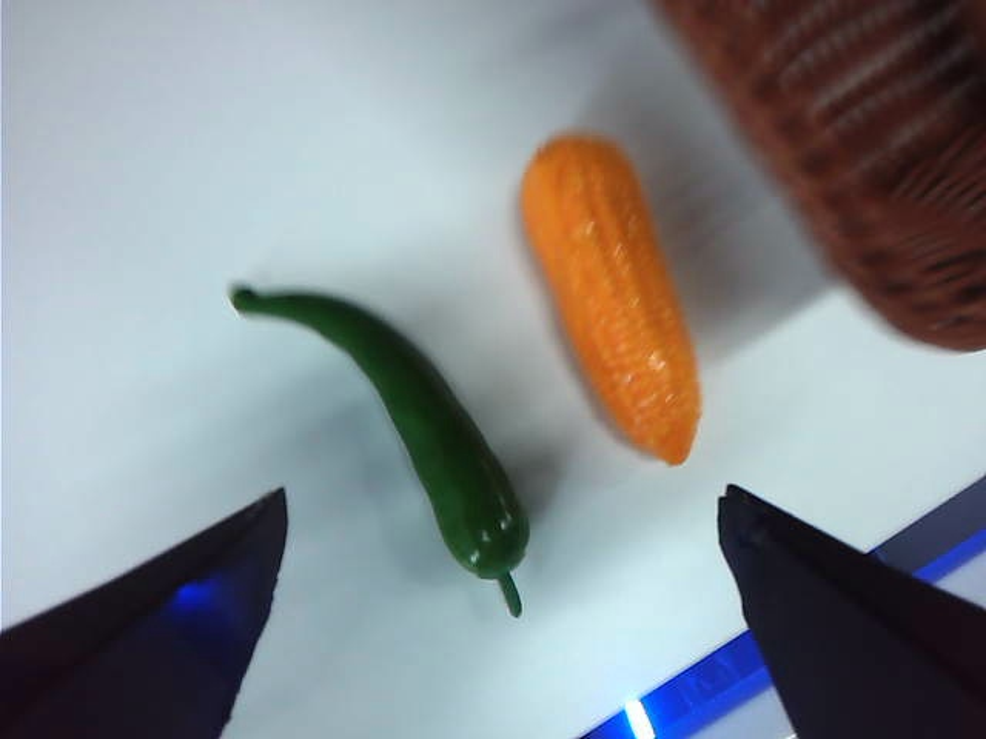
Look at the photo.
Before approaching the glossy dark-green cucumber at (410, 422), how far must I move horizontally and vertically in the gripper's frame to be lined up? 36 mm left, then 39 mm down
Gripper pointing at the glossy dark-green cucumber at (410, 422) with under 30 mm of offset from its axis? no
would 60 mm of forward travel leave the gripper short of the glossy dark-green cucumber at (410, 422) yes
